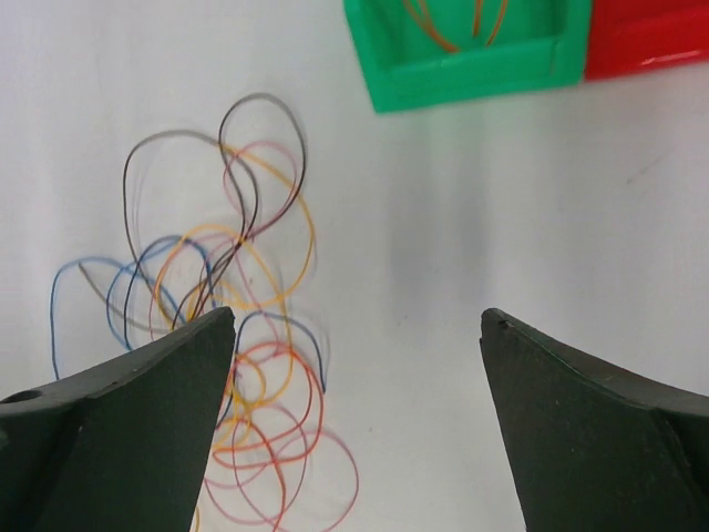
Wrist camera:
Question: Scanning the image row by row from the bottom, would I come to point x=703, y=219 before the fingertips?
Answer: nope

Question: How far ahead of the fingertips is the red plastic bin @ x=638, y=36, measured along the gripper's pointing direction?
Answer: 15 cm

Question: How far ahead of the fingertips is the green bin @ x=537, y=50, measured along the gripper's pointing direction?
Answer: 15 cm

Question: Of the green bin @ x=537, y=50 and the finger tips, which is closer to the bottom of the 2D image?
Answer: the finger tips

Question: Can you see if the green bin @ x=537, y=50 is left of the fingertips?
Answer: nope

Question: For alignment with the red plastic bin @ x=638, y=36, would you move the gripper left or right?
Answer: right

